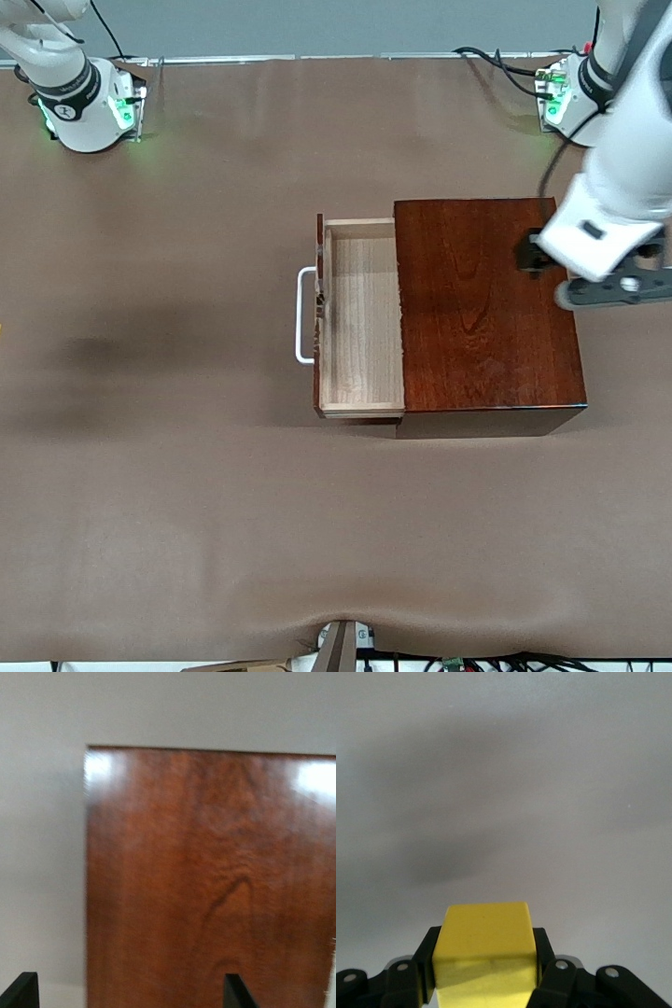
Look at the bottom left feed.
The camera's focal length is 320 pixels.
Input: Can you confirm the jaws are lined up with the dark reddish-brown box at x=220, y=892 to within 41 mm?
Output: No
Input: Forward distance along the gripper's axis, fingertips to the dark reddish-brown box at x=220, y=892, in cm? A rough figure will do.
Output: 15
